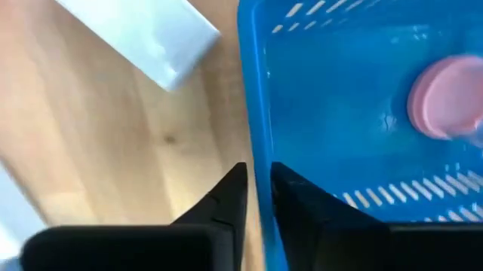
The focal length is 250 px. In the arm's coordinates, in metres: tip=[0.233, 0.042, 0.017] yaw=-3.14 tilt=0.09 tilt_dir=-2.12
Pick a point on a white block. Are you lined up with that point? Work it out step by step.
White block: at (143, 30)
Spot straight below the gripper: (263, 174)
Offset right in the image ~ -0.050 m
Offset up in the image ~ 0.060 m
Image right, in the arm's axes = (cos(yaw), sin(yaw)) = (cos(-3.14), sin(-3.14)) = (-1.000, -0.002)
Image up, in the arm's axes = (-sin(yaw), cos(yaw)) = (0.002, -1.000)
Move = offset right * image right + offset up * image up = -0.050 * (-1.000, -0.002) + 0.060 * (0.002, -1.000) = (0.050, -0.060) m
Target = tip + move = (0.233, 0.042) + (0.050, -0.060) = (0.283, -0.018) m
Length of the move = sqrt(0.050**2 + (-0.060)**2) = 0.078 m
Lined up (within 0.02 m)? 0.078 >= 0.02, so no
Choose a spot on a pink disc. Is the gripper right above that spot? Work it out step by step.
Pink disc: at (445, 98)
Spot straight below the gripper: (263, 174)
Offset right in the image ~ 0.096 m
Offset up in the image ~ 0.031 m
Image right, in the arm's axes = (cos(yaw), sin(yaw)) = (cos(-3.14), sin(-3.14)) = (-1.000, -0.002)
Image up, in the arm's axes = (-sin(yaw), cos(yaw)) = (0.002, -1.000)
Move = offset right * image right + offset up * image up = 0.096 * (-1.000, -0.002) + 0.031 * (0.002, -1.000) = (-0.096, -0.031) m
Target = tip + move = (0.233, 0.042) + (-0.096, -0.031) = (0.137, 0.011) m
Length of the move = sqrt((-0.096)**2 + (-0.031)**2) = 0.101 m
Lined up (within 0.02 m)? 0.101 >= 0.02, so no
